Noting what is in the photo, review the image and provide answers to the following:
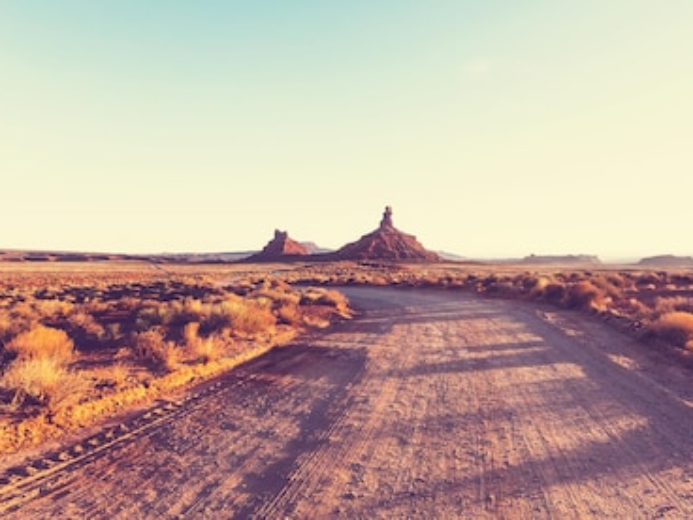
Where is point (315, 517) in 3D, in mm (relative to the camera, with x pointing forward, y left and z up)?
(4942, 255, -2415)

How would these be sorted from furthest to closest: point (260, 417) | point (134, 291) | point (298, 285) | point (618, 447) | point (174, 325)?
point (298, 285), point (134, 291), point (174, 325), point (260, 417), point (618, 447)

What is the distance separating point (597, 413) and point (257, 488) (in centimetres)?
518

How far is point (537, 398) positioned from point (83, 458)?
662cm

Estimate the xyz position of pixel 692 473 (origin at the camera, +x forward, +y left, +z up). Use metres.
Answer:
(5.21, -3.92, -2.45)

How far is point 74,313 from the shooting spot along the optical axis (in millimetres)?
18524

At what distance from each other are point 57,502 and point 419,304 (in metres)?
22.2

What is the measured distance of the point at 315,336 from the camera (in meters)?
16.7

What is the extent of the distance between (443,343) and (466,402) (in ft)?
19.4

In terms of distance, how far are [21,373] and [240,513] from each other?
5.45 metres

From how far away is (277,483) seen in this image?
5799 millimetres

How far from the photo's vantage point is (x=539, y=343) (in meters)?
13.8

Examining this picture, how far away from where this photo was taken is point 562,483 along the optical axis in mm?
5178

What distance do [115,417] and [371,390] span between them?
4.08m

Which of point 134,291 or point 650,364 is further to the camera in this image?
point 134,291

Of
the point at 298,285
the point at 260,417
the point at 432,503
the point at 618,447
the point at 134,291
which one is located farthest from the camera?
the point at 298,285

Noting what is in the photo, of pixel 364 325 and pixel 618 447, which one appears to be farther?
pixel 364 325

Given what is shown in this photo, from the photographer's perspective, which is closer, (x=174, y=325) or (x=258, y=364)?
(x=258, y=364)

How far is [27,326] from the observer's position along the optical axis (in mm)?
14598

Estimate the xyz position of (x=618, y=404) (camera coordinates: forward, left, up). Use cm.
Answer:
(792, -456, -244)

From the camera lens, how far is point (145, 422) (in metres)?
8.39

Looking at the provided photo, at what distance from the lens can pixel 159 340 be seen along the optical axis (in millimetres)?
13484

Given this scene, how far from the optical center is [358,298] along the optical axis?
31.8 metres
